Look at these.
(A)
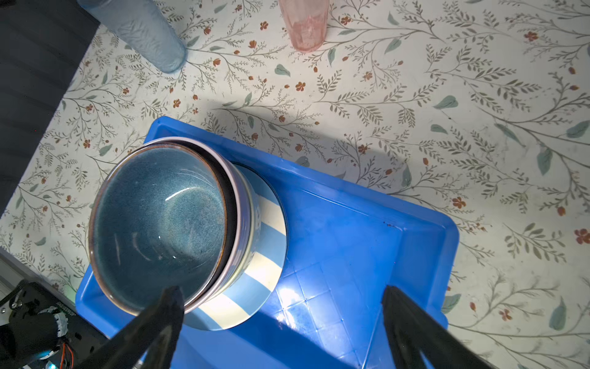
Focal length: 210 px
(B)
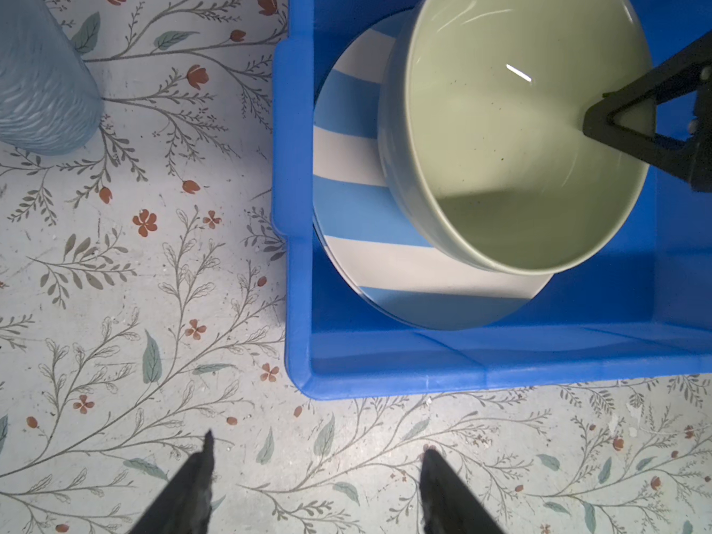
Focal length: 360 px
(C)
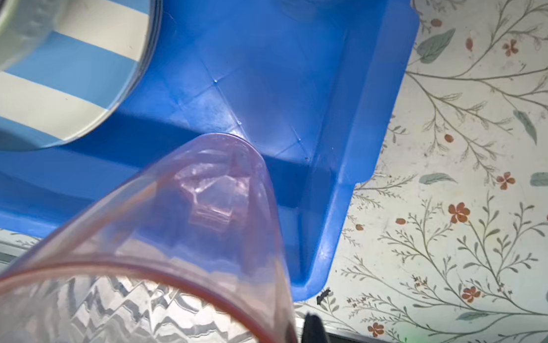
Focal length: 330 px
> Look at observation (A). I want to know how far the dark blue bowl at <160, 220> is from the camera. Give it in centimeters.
24.3 cm
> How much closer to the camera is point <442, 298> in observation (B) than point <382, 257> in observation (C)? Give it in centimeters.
4.9 cm
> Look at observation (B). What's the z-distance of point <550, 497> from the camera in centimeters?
34.1 cm
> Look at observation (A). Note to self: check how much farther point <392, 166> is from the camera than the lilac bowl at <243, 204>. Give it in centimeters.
11.3 cm
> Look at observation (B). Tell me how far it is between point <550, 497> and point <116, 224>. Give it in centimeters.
41.4 cm
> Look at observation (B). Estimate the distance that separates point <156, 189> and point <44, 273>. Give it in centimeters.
9.1 cm
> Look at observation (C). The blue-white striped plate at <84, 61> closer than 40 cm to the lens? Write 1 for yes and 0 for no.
1
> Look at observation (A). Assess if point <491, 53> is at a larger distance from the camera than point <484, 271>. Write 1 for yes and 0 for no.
1
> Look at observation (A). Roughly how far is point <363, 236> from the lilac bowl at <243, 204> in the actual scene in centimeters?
18.2 cm
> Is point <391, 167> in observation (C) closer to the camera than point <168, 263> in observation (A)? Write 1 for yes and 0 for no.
0
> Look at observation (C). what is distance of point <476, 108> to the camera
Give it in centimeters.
25.8 cm
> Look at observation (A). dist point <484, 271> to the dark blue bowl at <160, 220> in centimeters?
39.6 cm
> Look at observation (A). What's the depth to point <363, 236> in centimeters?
28.2 cm
